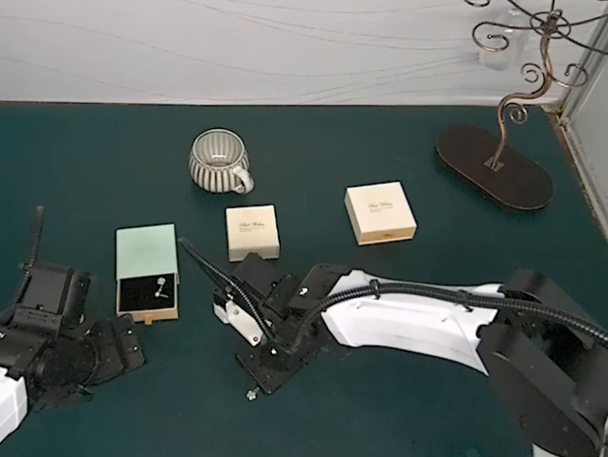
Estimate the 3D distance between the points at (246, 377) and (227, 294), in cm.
12.5
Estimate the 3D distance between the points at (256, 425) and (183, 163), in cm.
44.0
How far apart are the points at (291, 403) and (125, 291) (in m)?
0.29
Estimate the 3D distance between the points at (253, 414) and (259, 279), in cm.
24.6
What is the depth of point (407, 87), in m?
1.20
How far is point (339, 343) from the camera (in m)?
0.66
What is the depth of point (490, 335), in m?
0.51
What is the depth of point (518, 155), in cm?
116.8
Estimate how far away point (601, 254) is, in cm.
105.5
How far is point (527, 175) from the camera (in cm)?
112.8
